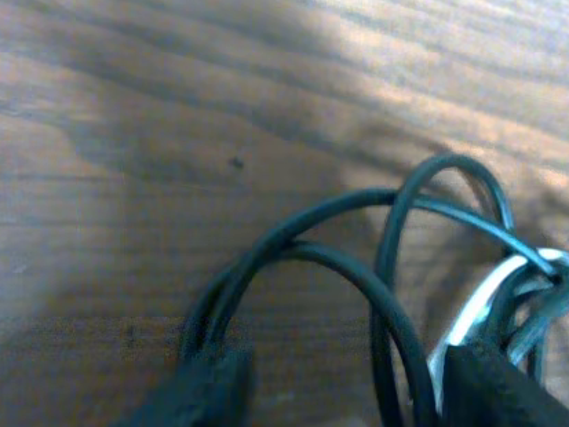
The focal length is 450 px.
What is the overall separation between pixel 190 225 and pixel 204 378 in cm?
4.4

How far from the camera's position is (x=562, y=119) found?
6.60 inches

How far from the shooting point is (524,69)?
166 mm

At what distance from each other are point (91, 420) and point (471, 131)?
5.42 inches

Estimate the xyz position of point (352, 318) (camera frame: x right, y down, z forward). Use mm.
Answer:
(18, 29, 120)

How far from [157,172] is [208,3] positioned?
2.04 inches

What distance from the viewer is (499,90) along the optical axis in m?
0.159

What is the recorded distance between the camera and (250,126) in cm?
12.4

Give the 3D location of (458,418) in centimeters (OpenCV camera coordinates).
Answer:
(3.3, 3.9, 8.2)

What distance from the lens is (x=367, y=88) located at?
139 mm

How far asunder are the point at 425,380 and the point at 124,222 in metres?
0.078

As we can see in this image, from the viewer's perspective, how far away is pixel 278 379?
0.366 feet

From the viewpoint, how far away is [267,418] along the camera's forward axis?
109mm

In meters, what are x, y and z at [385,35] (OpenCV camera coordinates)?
(0.034, -0.060, 0.147)

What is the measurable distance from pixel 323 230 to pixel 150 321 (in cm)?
4.9

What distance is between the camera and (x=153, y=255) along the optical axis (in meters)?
0.109

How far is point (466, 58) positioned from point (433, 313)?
94 millimetres

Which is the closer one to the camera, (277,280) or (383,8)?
(277,280)

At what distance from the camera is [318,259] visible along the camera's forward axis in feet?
0.373

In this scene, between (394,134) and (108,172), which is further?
(394,134)

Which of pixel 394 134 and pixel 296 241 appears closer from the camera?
pixel 296 241
